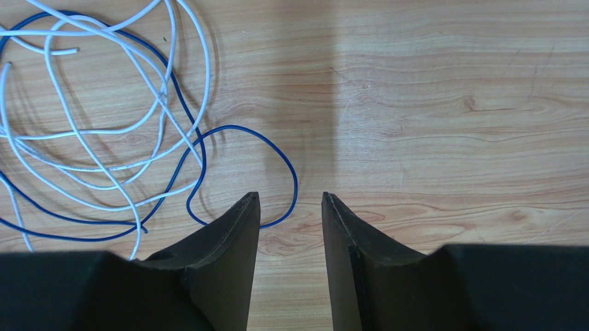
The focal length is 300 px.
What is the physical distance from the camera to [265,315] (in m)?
0.223

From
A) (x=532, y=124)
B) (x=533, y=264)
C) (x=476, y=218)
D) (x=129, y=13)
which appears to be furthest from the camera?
(x=476, y=218)

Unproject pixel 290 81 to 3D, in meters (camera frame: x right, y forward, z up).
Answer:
(0.000, 0.144, 0.040)

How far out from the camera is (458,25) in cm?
13.1

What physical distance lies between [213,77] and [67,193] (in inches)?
4.34

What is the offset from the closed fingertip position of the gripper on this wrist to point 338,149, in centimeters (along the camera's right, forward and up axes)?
(2.6, 1.0, 2.5)

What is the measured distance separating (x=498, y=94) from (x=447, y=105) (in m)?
0.024

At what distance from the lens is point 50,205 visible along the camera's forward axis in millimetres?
180

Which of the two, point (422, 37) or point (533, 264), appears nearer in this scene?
point (533, 264)

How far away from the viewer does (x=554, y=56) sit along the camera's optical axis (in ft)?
0.447

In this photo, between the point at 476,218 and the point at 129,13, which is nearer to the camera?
the point at 129,13

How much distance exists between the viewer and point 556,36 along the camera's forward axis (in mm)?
132

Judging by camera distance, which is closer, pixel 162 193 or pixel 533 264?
pixel 533 264

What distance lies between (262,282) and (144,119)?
13.1 cm

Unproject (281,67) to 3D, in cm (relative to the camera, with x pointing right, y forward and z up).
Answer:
(-0.4, 14.1, 4.6)

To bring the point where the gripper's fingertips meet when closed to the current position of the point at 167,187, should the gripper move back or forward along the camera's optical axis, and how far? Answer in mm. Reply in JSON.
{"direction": "forward", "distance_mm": 21}

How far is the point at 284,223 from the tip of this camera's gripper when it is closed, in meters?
0.038

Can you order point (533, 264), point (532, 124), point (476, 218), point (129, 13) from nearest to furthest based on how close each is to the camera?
1. point (533, 264)
2. point (129, 13)
3. point (532, 124)
4. point (476, 218)

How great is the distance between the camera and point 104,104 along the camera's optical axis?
150mm

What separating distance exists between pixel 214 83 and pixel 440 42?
0.352 feet

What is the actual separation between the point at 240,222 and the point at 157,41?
95 millimetres

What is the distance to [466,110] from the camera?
0.488 feet

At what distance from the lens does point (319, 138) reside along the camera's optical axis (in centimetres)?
15.7

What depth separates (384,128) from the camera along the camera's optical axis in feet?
0.505

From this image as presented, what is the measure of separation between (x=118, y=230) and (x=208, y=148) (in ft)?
0.283

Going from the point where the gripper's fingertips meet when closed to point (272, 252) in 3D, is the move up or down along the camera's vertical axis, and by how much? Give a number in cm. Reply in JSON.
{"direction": "down", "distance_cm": 4.0}

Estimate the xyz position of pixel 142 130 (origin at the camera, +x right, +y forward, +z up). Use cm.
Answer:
(-7.8, 15.6, 1.8)
